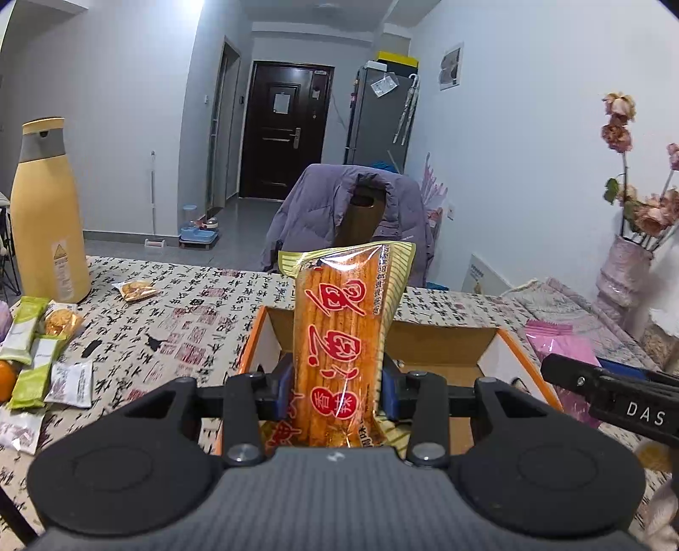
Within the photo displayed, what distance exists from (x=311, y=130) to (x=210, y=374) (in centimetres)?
452.4

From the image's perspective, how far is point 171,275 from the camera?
21.69 inches

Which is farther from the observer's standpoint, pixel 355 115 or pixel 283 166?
pixel 283 166

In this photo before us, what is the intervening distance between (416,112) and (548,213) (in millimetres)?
2084

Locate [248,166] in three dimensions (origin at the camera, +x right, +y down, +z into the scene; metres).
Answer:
(-1.311, -1.711, 4.318)

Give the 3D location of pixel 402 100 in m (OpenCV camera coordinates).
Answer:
(0.616, -1.716, 2.593)

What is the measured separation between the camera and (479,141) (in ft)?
4.937

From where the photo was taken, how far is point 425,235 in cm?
118.5

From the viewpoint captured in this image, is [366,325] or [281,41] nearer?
[366,325]

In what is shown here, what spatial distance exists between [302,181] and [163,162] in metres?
1.837

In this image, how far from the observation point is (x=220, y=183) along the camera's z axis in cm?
360.5

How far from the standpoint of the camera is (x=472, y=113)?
1.569 m

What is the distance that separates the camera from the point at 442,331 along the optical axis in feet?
1.313

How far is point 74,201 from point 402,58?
3192mm

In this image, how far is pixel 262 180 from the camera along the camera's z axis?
14.556 ft

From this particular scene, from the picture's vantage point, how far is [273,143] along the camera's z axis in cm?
424.1

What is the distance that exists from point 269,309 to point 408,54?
3704 mm

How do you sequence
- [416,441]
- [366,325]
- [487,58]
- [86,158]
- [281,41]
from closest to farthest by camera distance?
[416,441], [366,325], [487,58], [86,158], [281,41]

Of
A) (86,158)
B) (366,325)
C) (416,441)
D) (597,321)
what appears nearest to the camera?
(416,441)

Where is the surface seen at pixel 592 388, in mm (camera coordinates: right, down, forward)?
(132, 54, 118)

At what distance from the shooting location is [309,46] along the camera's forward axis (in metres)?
3.576

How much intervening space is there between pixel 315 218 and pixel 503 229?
0.856 m

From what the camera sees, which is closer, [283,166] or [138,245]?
[138,245]
